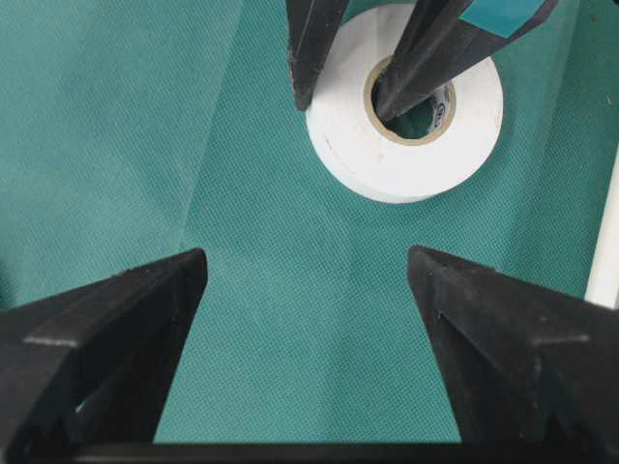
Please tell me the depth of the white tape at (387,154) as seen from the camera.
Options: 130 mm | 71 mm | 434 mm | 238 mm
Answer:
238 mm
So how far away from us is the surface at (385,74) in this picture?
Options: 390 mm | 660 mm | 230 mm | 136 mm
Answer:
230 mm
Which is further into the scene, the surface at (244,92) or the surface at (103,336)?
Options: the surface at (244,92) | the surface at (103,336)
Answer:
the surface at (244,92)
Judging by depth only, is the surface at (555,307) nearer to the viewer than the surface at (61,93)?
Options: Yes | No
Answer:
Yes
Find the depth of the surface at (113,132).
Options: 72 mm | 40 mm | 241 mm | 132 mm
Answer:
241 mm
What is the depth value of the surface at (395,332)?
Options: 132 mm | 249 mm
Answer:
249 mm
